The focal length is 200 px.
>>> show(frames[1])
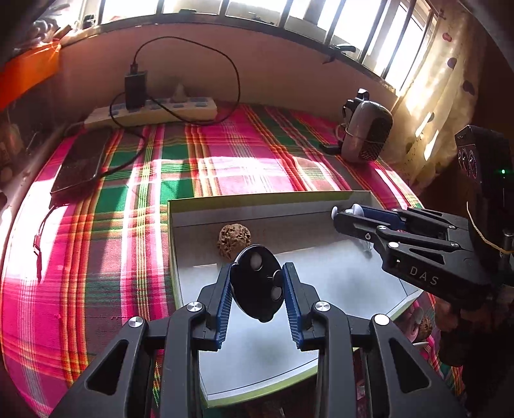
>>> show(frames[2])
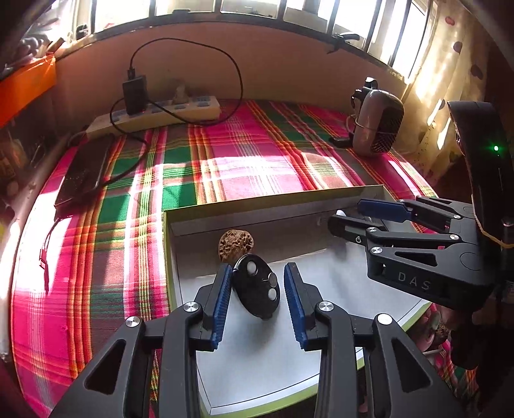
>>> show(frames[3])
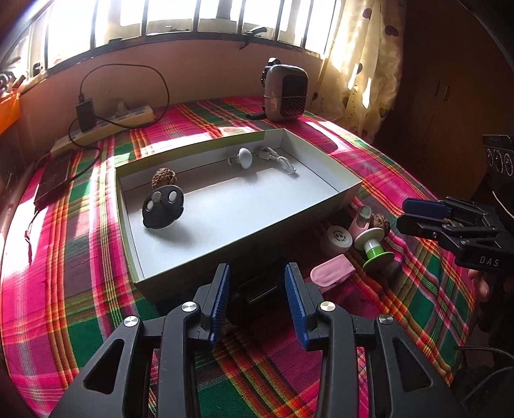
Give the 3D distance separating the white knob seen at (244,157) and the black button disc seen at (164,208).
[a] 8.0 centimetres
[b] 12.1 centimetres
b
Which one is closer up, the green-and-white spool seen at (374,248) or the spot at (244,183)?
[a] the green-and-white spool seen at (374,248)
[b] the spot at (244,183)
a
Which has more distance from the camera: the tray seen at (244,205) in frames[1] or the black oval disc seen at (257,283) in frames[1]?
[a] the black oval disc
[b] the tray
b
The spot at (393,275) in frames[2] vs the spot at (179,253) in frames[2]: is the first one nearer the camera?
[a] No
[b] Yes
b
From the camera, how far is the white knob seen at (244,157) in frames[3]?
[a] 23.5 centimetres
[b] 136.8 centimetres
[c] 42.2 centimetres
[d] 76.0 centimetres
a
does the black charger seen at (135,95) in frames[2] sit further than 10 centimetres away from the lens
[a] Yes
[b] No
a
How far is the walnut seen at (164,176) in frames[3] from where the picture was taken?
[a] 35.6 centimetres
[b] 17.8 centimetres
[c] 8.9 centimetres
b
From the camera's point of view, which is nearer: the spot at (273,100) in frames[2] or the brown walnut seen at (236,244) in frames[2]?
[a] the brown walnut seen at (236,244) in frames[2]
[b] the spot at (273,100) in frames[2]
a
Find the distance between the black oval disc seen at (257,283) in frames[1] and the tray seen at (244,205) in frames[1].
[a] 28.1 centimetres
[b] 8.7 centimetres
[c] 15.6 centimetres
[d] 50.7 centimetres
b
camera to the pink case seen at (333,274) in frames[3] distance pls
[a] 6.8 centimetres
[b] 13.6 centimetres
b
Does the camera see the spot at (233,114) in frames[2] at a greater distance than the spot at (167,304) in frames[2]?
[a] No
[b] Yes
b
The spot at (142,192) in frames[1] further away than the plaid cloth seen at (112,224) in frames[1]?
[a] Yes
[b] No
a
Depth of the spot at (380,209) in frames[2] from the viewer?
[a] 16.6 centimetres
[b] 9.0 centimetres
a
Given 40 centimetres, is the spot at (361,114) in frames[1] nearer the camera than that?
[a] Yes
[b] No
a
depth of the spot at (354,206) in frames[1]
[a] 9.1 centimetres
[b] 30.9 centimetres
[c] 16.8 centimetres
c
